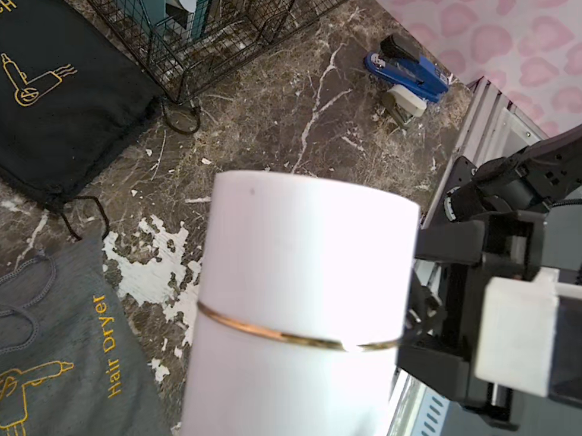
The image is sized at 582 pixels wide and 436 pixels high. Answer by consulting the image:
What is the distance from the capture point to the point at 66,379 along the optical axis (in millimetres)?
319

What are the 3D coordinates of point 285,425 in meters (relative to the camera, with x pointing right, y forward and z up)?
(-0.002, 0.102, -0.050)

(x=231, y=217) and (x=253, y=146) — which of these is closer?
(x=231, y=217)

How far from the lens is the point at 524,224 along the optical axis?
200 mm

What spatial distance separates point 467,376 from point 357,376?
4.34 inches

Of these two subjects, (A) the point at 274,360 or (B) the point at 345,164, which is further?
(B) the point at 345,164

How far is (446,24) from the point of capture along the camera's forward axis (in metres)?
0.784

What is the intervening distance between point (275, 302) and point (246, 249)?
1.5cm

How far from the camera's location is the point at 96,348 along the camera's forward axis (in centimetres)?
33.2

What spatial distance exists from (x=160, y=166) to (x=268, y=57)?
23.9cm

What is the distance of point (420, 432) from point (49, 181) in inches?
19.90

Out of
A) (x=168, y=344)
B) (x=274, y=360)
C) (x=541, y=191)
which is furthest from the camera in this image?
(x=541, y=191)

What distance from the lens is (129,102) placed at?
0.451 m

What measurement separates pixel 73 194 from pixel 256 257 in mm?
380

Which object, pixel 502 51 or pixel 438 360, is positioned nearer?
pixel 438 360

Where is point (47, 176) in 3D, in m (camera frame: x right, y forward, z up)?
(-0.251, 0.404, 0.039)

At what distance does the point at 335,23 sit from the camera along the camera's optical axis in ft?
2.227

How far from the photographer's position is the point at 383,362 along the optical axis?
0.373 feet

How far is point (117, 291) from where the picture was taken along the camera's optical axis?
1.341ft

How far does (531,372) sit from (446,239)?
82mm

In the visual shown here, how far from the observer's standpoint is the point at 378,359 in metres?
0.112

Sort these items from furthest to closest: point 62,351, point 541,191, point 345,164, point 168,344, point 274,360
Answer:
point 345,164, point 541,191, point 168,344, point 62,351, point 274,360

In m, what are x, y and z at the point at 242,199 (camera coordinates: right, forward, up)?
(-0.013, 0.108, 0.005)
